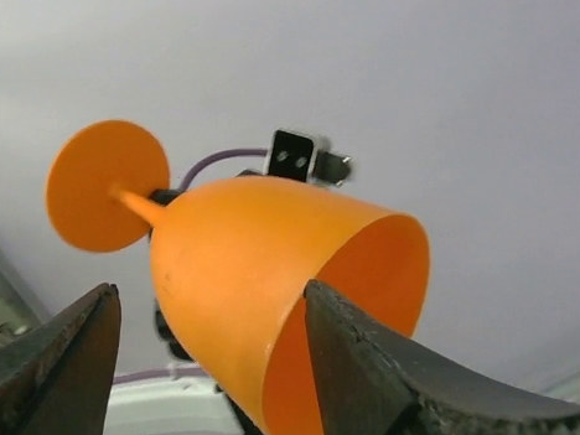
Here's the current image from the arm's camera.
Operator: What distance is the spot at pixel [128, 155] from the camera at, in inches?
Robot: 11.6 inches
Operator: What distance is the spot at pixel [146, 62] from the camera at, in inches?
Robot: 28.6 inches
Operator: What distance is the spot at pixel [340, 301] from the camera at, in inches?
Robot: 4.9 inches
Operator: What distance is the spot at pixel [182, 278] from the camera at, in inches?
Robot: 7.3 inches
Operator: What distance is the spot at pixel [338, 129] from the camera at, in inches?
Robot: 29.9 inches
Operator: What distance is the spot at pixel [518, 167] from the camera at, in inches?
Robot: 30.8 inches
